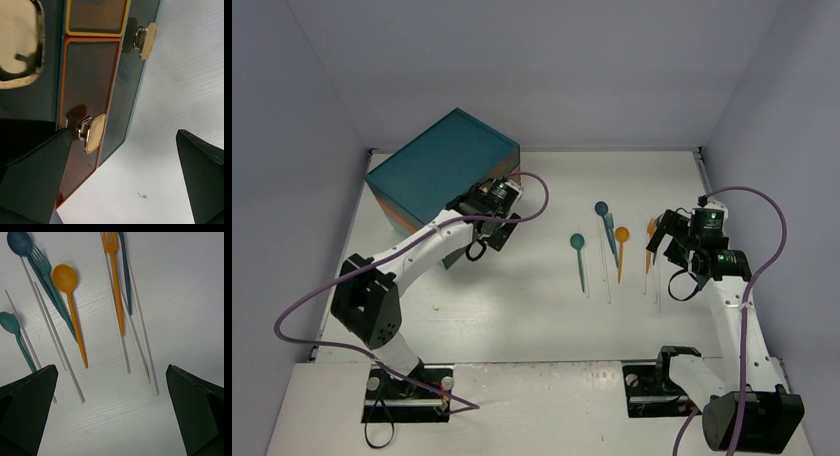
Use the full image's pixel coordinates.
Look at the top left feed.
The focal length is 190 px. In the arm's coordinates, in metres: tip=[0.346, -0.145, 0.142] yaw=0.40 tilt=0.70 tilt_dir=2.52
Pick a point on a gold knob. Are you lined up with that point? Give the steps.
Gold knob: pixel (92, 133)
Going straight down, the gripper lands at: (163, 98)
Gap right in the image ≈ -0.031 m
Gap up in the image ≈ -0.006 m
Image right, in the arm's axes = (cos(yaw), sin(yaw)) = (cos(0.40), sin(0.40)) = (0.921, 0.389)
Image up, in the arm's axes = (-sin(yaw), cos(yaw)) = (-0.389, 0.921)
Move = gap right × image right + gap up × image up = -0.031 × (0.921, 0.389) + (-0.006) × (-0.389, 0.921) = (-0.026, -0.018) m
Goal = tip + move = (0.346, -0.145) + (-0.026, -0.018) = (0.320, -0.163) m
Length of the move = √((-0.026)² + (-0.018)²) = 0.032 m
Lined up (within 0.02 m)? 0.032 ≥ 0.02, so no
